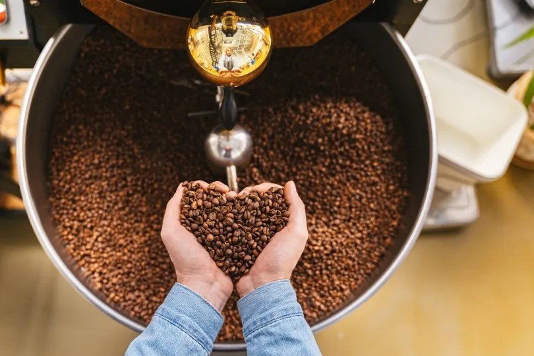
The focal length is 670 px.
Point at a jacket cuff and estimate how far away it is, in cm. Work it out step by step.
Location: (191, 315)
Endpoints: (167, 294), (216, 336)
Size in pixels = √((216 - 167)² + (336 - 294)²) = 65 px
True size ≈ 9.3 cm
Distance = focal length · true size / size in pixels = 670 · 9.3 / 65 = 95.9 cm
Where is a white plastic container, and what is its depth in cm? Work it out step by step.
Location: (472, 123)
Endpoints: (439, 59), (498, 177)
Size in pixels = √((498 - 439)² + (177 - 59)²) = 132 px
True size ≈ 25.2 cm
Distance = focal length · true size / size in pixels = 670 · 25.2 / 132 = 127.9 cm
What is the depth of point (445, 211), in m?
1.323
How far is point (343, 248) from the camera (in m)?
1.185
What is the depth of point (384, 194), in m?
1.201
